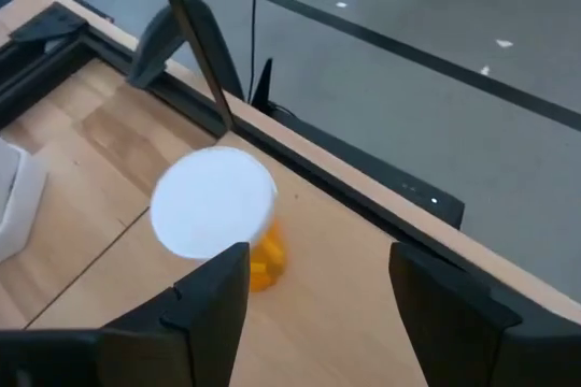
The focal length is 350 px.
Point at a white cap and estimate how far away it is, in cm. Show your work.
Location: (215, 189)
Endpoints: (151, 221), (273, 181)
Span in the image = sqrt((273 - 151)^2 + (221 - 181)^2) = 128 px
True span ≈ 4.6 cm
Distance = focal length * true span / span in the image = 350 * 4.6 / 128 = 12.6 cm
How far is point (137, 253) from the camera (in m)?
0.196
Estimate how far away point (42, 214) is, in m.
0.273
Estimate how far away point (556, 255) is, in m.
1.002
